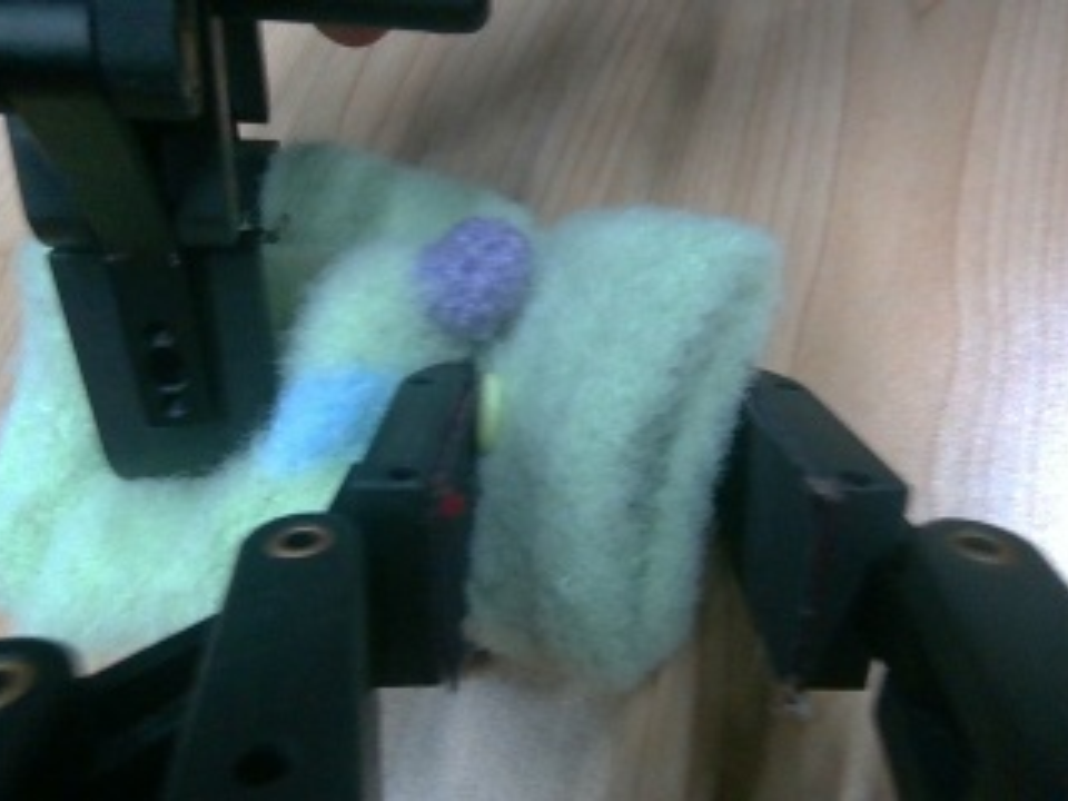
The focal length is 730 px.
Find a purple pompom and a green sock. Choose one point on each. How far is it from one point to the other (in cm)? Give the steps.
Purple pompom: at (475, 282), depth ≈ 9.5 cm
Green sock: at (609, 435), depth ≈ 8.3 cm
Difference in the image plane ≈ 2.5 cm
Depth difference = 9.5 - 8.3 = 1.2 cm
Distance = √(difference in the image plane² + depth difference²) = √(2.5² + 1.2²) = 2.8 cm
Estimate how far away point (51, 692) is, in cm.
5.4
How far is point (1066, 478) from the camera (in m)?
0.094
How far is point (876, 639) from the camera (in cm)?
7.0
